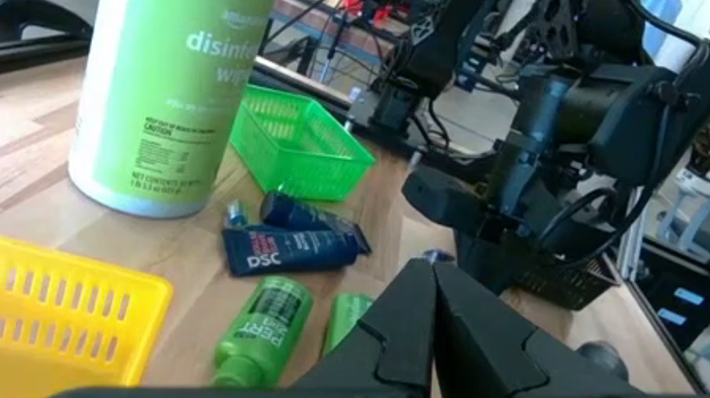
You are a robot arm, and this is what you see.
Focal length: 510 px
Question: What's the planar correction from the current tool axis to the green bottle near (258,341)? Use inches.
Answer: left: 3.2, then down: 4.6

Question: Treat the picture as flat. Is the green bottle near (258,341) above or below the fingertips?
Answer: below

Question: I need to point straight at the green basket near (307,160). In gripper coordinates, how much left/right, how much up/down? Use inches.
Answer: left: 3.2, then down: 2.8

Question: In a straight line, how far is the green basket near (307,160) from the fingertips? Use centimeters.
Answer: 38.9

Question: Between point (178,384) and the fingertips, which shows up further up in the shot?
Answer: the fingertips

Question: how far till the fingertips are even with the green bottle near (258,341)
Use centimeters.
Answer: 15.0

